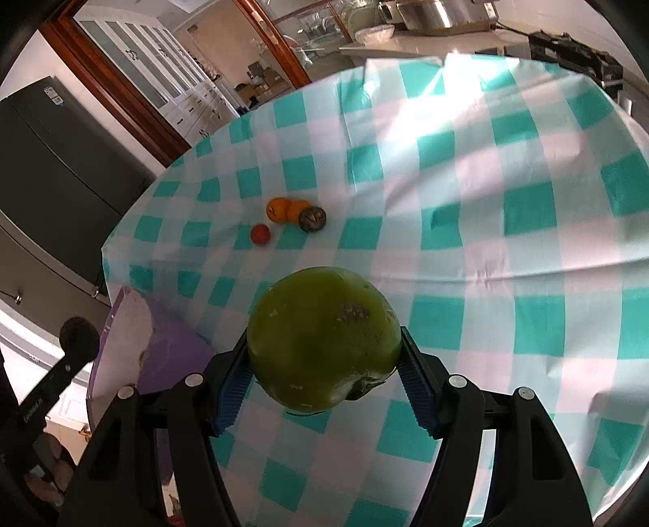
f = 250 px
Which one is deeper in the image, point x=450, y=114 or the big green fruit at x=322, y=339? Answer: Point x=450, y=114 is the farther one.
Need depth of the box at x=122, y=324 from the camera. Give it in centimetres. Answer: About 37.4 centimetres.
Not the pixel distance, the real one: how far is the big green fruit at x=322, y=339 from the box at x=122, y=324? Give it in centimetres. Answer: roughly 51.5 centimetres
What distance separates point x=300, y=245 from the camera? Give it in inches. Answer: It's roughly 14.6 inches from the lens.
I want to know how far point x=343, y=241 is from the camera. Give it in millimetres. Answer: Depth: 335 millimetres.
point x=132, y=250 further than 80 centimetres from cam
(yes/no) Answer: No.
